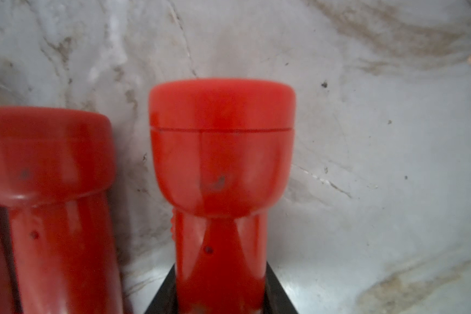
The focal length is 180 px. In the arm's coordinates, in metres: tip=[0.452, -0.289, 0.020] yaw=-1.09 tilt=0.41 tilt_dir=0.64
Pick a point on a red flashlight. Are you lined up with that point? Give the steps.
Red flashlight: at (44, 151)
Spot straight below the gripper: (219, 263)
Offset right in the picture ≈ -0.059 m
Offset up in the picture ≈ 0.057 m
Picture right, in the arm's axes = (cos(yaw), sin(yaw)) = (cos(-1.09), sin(-1.09)) = (0.462, -0.887)
Picture up, in the arm's axes = (-sin(yaw), cos(yaw)) = (0.887, 0.462)
Move = offset right × picture right + offset up × picture up = -0.059 × (0.462, -0.887) + 0.057 × (0.887, 0.462) = (0.023, 0.079) m
Target = tip + move = (0.452, -0.289) + (0.023, 0.079) = (0.475, -0.210) m
Distance to move = √(0.023² + 0.079²) = 0.082 m
Lined up (within 0.02 m)? 0.082 ≥ 0.02, so no
